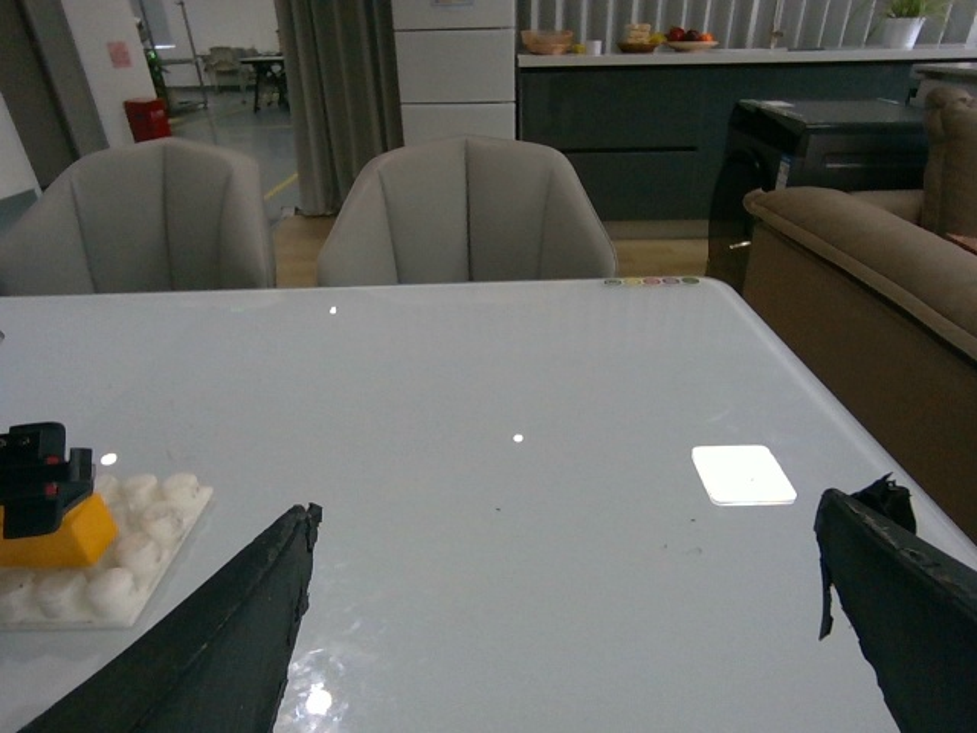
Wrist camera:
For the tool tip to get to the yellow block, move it eleven inches to the left, eight inches down and eight inches forward.
